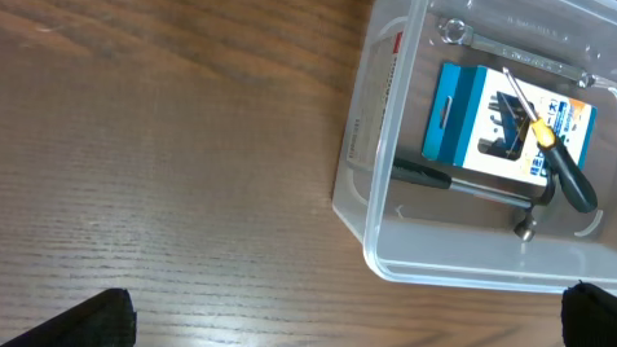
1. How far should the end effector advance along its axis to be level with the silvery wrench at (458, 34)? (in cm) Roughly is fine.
27
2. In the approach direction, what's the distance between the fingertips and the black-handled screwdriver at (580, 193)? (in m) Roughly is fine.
0.22
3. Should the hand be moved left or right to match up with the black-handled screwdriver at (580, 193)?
right
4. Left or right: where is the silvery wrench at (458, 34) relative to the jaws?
right
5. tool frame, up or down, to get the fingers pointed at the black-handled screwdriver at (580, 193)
down
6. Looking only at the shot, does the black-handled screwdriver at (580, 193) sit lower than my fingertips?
no
